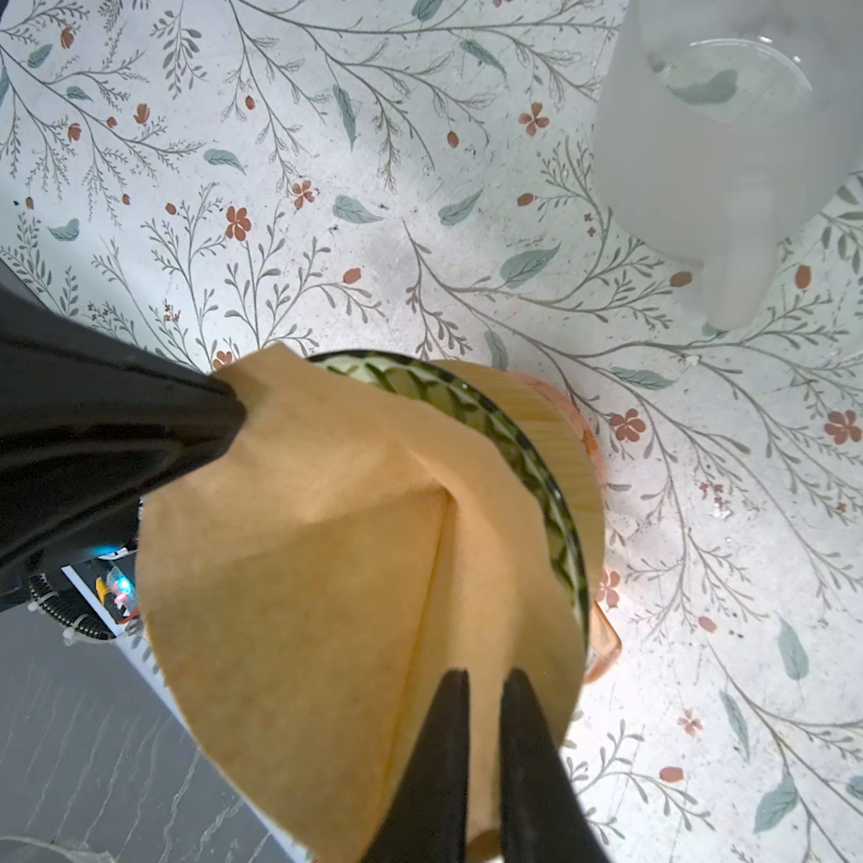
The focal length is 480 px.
**Question:** If the camera's view of one object were obstructed by the other after lining them up, which would be getting obstructed, the frosted mug at 742,91 or the brown paper coffee filter at 306,613?
**Answer:** The frosted mug.

**Question:** Dragging the mouse pointer from the frosted mug at 742,91 to the brown paper coffee filter at 306,613 in this image, which way would it move, left or right?
**Answer:** Left.

**Question:** If the frosted mug at 742,91 and the brown paper coffee filter at 306,613 were towed in a line straight toward the camera, would the brown paper coffee filter at 306,613 be in front?
**Answer:** Yes.

**Question:** In the camera image, is it false that the frosted mug at 742,91 isn't on the brown paper coffee filter at 306,613's right?
**Answer:** Yes.

